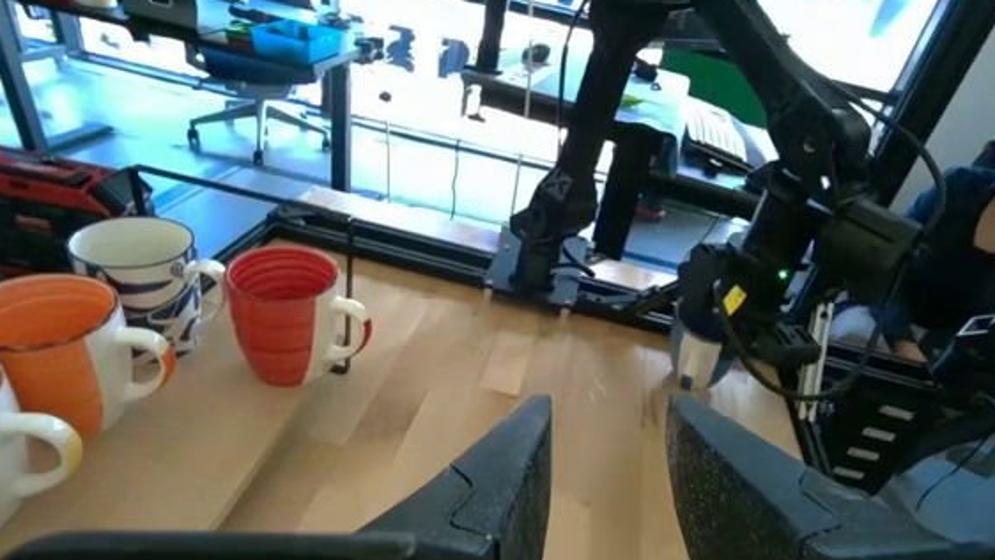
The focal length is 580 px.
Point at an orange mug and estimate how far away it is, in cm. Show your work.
Location: (62, 362)
Edge pixels: (19, 279), (122, 410)
Size in the image = sqrt((122 - 19)^2 + (410 - 279)^2) = 167 px
True size ≈ 11.3 cm
Depth = focal length * true size / size in the image = 580 * 11.3 / 167 = 39.2 cm
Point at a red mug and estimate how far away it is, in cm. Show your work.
Location: (284, 277)
Edge pixels: (255, 250), (326, 368)
Size in the image = sqrt((326 - 255)^2 + (368 - 250)^2) = 138 px
True size ≈ 11.9 cm
Depth = focal length * true size / size in the image = 580 * 11.9 / 138 = 50.0 cm
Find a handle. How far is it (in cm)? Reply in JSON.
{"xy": [133, 337], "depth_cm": 40.3}
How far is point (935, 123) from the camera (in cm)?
59.8
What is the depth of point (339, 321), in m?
0.59
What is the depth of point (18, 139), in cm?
242.8
